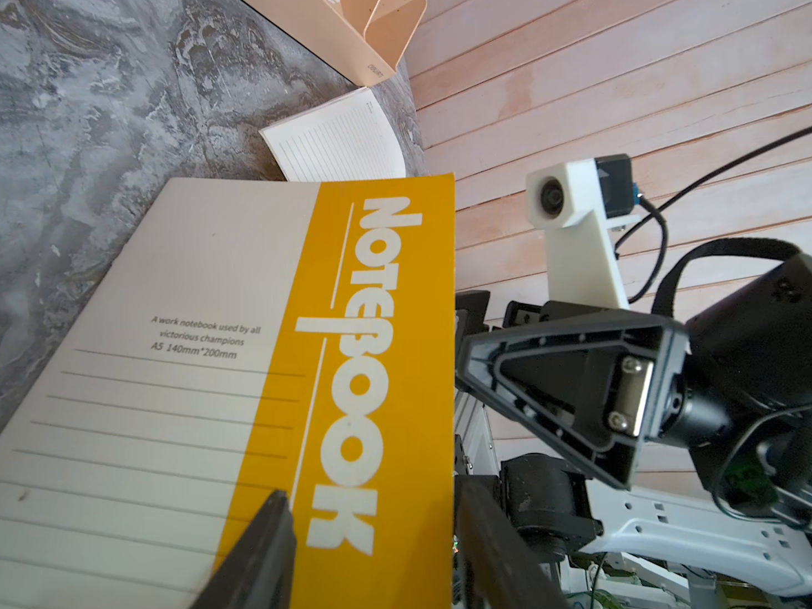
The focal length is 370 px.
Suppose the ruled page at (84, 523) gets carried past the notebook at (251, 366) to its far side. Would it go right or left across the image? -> right
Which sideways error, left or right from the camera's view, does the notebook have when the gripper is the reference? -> left
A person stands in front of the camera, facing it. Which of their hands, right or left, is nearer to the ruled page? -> right
